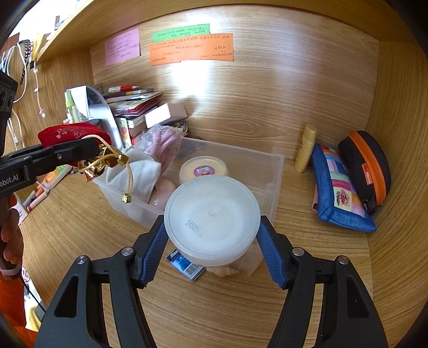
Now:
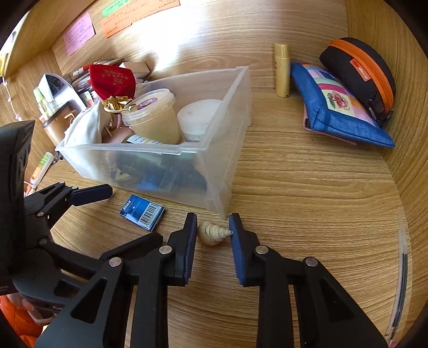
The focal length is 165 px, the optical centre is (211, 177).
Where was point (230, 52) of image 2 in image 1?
[265, 121]
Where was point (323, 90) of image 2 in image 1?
[334, 187]
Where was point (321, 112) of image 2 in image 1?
[328, 209]
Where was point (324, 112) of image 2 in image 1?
[330, 209]
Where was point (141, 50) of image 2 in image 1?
[183, 91]
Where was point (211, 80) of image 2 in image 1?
[251, 159]
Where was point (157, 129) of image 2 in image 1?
hidden
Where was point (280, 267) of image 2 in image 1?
on the gripper
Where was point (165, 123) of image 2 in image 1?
hidden
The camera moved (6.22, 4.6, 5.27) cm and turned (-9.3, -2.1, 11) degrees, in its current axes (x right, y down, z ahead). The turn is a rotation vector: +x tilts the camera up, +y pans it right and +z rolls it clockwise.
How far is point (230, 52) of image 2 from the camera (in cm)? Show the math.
Match in image 1: (265, 121)
Lens distortion: too large to triangulate
Depth ≈ 25.1 cm
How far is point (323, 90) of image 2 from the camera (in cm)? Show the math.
Match in image 1: (334, 187)
Lens distortion: too large to triangulate
Depth ≈ 13.6 cm
